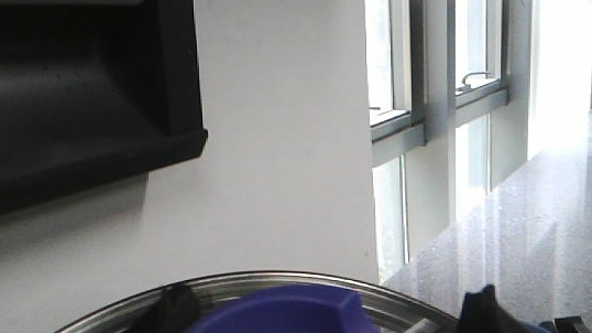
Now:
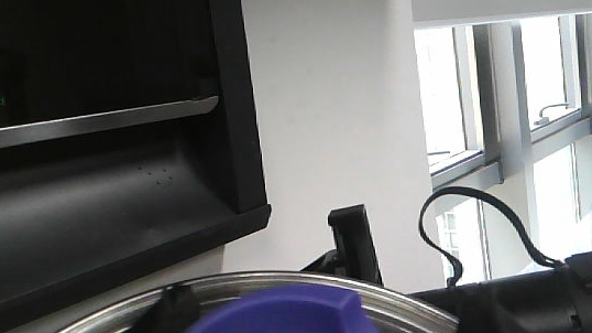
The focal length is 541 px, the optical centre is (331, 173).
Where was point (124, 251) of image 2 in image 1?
[24, 167]
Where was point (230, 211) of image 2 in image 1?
[158, 131]
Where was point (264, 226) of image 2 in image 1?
[197, 155]
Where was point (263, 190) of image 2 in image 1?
[199, 111]
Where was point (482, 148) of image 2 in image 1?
[409, 108]
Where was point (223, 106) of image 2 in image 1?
[155, 0]
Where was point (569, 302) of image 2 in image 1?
moved
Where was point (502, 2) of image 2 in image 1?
out of view
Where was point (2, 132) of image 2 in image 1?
out of view
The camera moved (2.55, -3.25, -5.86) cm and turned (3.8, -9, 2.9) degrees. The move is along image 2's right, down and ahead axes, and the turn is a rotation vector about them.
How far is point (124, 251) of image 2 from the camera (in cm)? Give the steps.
In image 1: (24, 167)
Lens distortion: small
Corrected for the turn = (24, 167) rotated by (-3.8, 9, -2.9) degrees = (128, 215)
Disparity in y = 215 − 251 = -36 px
Pixels from centre = 215 − 173 = 42 px
Depth = (focal length × move down − pixels from centre × move ahead) / disparity = (541 × (-3.25) − 42 × (-5.86)) / (-36) = (-1758.25 − (-246.12)) / (-36) = -1512.13 / (-36) = 42.0 cm
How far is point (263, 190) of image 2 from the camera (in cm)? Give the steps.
In image 1: (199, 111)
Lens distortion: small
Corrected for the turn = (199, 111) rotated by (-3.8, 9, -2.9) degrees = (285, 153)
Disparity in y = 153 − 190 = -37 px
Pixels from centre = 153 − 173 = -20 px
Depth = (focal length × move down − pixels from centre × move ahead) / disparity = (541 × (-3.25) − (-20) × (-5.86)) / (-37) = (-1758.25 − 117.2) / (-37) = -1875.45 / (-37) = 50.7 cm
